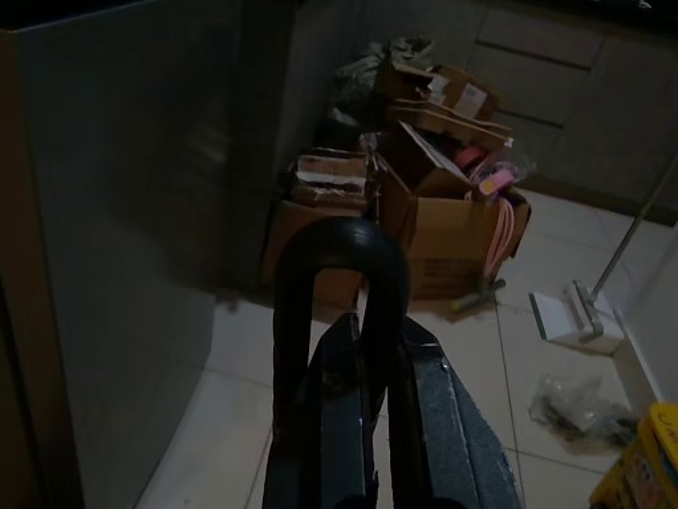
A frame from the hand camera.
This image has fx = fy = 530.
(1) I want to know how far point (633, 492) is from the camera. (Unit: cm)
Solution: 100.0
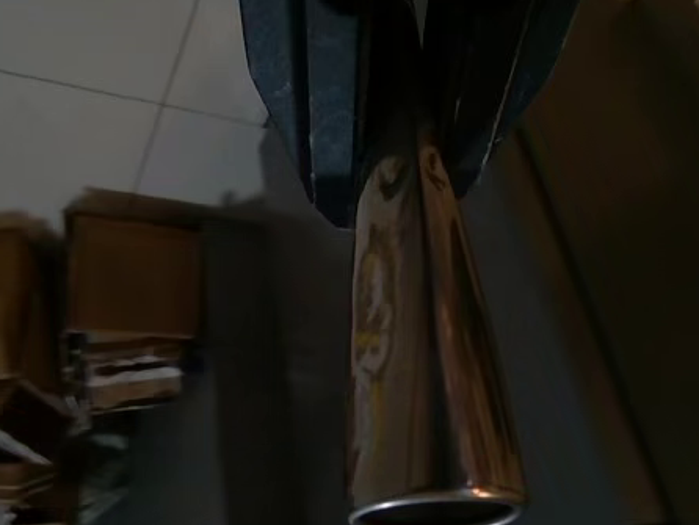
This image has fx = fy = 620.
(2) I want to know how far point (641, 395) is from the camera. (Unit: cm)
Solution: 55.6
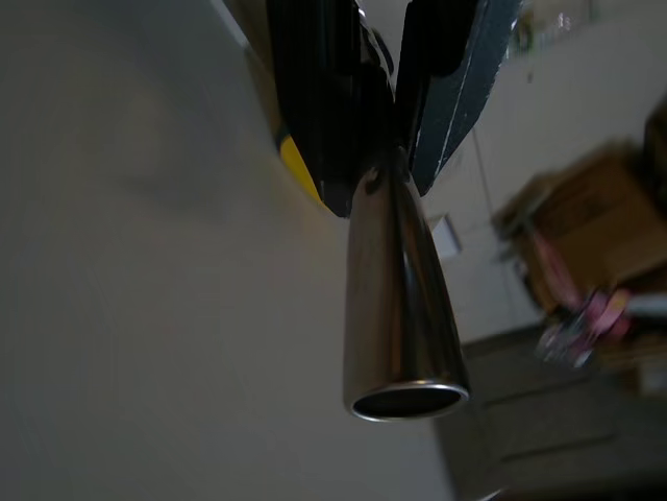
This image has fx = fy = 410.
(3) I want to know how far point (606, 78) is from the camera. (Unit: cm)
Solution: 93.9
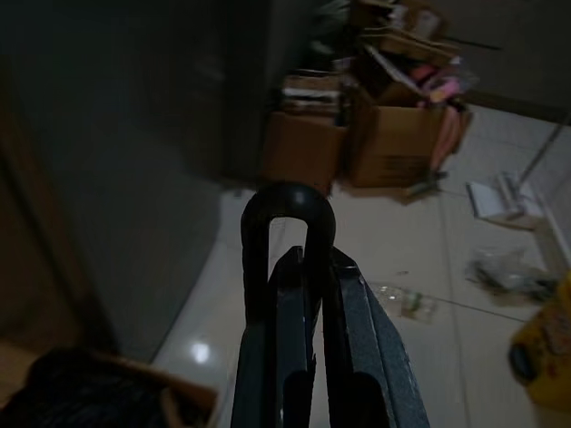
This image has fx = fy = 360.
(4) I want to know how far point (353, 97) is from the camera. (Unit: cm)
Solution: 128.2
